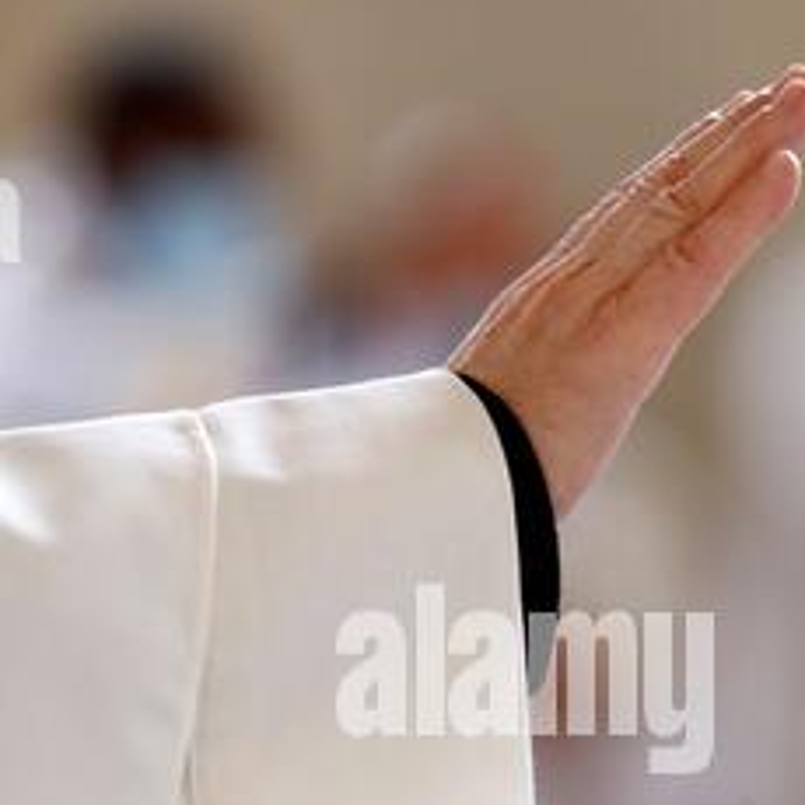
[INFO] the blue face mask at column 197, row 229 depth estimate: 307 cm
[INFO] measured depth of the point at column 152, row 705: 139 cm
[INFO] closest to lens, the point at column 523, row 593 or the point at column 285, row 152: the point at column 523, row 593
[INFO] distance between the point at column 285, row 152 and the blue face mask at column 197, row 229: 41 cm
